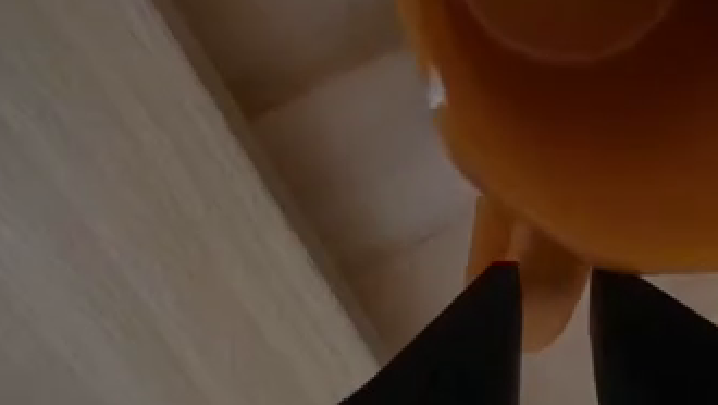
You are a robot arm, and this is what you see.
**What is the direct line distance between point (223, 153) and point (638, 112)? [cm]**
~8.7 cm

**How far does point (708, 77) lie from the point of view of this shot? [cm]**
~13.3 cm

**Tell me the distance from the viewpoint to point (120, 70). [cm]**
~14.7 cm

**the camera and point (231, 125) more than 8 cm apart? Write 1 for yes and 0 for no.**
1

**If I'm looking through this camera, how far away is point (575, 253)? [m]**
~0.111 m

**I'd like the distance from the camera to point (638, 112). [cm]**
~13.7 cm

